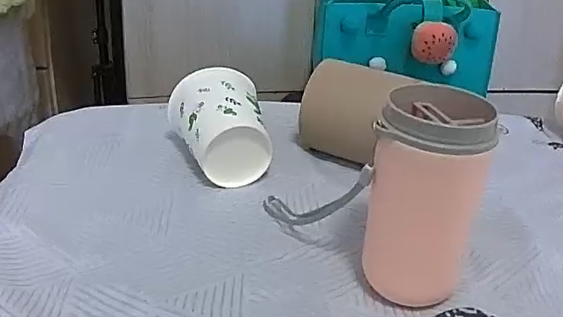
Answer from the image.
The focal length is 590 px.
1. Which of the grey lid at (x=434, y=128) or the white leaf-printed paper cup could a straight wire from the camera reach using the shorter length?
the grey lid
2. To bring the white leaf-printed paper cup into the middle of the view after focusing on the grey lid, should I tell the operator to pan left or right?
left
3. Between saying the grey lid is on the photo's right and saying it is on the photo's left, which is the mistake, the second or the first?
the second
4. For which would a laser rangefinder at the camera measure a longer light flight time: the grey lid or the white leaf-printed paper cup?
the white leaf-printed paper cup
